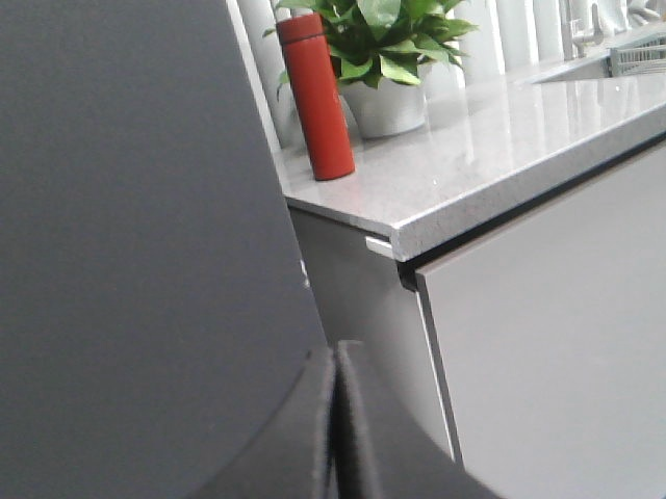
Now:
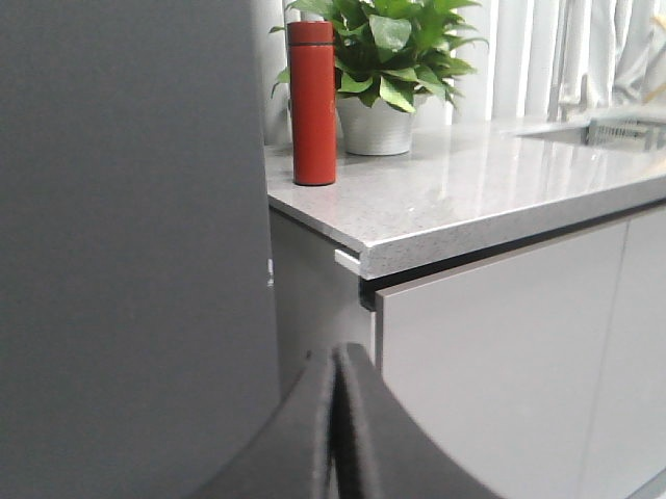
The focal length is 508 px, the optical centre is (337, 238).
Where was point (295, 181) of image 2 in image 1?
[315, 178]
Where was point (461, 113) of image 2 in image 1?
[471, 73]
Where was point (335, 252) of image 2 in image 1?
[366, 240]
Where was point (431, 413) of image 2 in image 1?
[497, 381]
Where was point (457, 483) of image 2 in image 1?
on the gripper
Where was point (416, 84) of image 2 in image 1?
[418, 55]
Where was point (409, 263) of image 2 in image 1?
[442, 236]
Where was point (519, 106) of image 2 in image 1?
[532, 52]
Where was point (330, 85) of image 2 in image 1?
[329, 76]
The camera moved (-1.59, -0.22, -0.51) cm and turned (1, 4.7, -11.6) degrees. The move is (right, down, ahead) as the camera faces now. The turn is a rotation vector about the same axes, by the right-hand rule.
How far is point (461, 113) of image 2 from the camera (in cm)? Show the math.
Match in image 1: (471, 73)
Lens distortion: small
Without the rotation = (471, 73) rotated by (-1, -4.7, 11.6) degrees = (456, 111)
Disparity in x = 456 - 461 = -5 px, too small to triangulate
Depth by eye ≈ 164.8 cm
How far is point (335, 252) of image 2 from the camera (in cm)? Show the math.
Match in image 1: (366, 240)
Lens distortion: small
Without the rotation = (366, 240) rotated by (-1, -4.7, 11.6) degrees = (323, 250)
Disparity in x = 323 - 335 = -12 px
Pixels from centre = 323 - 337 = -14 px
Depth = (focal length · move right - pixels from centre · move ahead) / disparity = (508 · (-1.59) - (-14) · (-0.51)) / (-12) = (-807.72 - 7.14) / (-12) = -814.86 / (-12) = 67.9 cm
